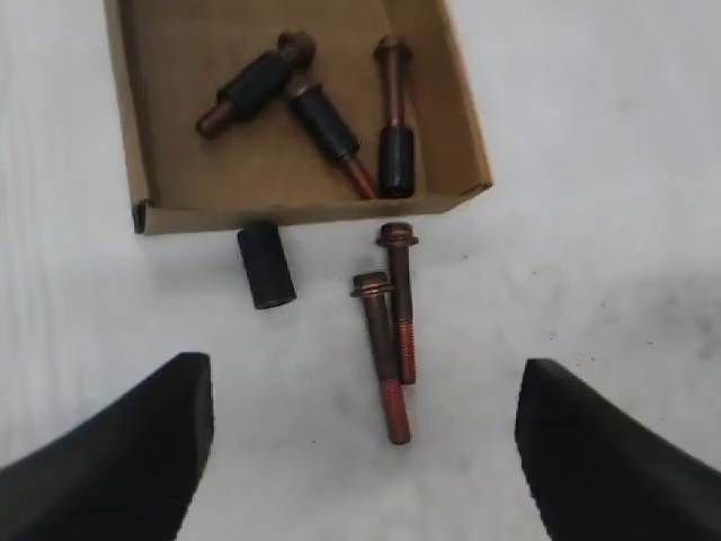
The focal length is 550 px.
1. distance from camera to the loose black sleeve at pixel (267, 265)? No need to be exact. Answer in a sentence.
The camera is 232 millimeters from the loose black sleeve at pixel (267, 265).
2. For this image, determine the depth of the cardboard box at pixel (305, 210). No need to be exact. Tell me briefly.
Roughly 227 millimeters.
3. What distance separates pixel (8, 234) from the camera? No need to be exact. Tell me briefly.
Roughly 214 millimeters.
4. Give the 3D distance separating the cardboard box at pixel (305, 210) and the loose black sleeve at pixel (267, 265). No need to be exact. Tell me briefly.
About 28 millimeters.
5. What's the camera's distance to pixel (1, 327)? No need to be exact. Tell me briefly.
Approximately 204 millimeters.
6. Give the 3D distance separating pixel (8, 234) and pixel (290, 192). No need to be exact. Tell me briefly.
Approximately 113 millimeters.
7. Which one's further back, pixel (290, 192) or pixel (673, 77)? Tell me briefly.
Probably pixel (673, 77).
